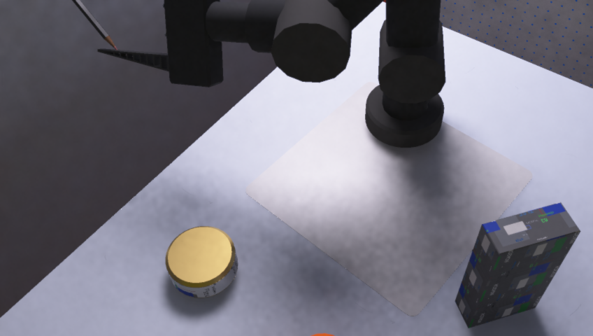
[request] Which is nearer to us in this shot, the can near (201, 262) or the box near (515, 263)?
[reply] The box
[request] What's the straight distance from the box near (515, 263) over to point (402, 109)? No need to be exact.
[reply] Approximately 30 cm
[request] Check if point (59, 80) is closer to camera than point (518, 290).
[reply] No
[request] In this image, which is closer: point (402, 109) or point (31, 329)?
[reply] Point (31, 329)
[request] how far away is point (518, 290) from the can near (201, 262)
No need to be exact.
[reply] Approximately 36 cm
